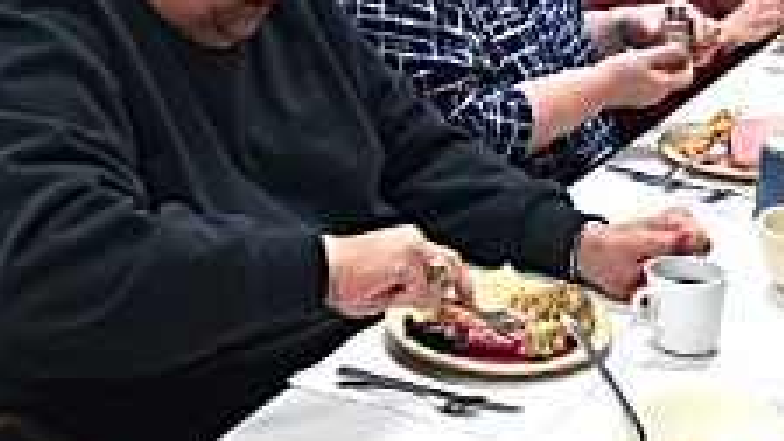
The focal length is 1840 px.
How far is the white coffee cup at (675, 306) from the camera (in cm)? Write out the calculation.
Edge pixels: (681, 254), (681, 357)
Real size across the line of sight ≈ 9.9 cm
Apparent size = 357 − 254 = 103 px
Distance = focal length × real size / apparent size = 1840 × 9.9 / 103 = 176.9 cm
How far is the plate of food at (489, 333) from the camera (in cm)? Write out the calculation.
Edge pixels: (383, 323), (610, 323)
Real size across the line of sight ≈ 21.9 cm
Apparent size = 610 − 383 = 227 px
Distance = focal length × real size / apparent size = 1840 × 21.9 / 227 = 177.5 cm
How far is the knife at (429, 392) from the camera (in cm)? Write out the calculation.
Edge pixels: (337, 371), (520, 412)
Real size across the line of sight ≈ 17.0 cm
Apparent size = √((520 − 337)² + (412 − 371)²) = 188 px
Distance = focal length × real size / apparent size = 1840 × 17.0 / 188 = 166.4 cm
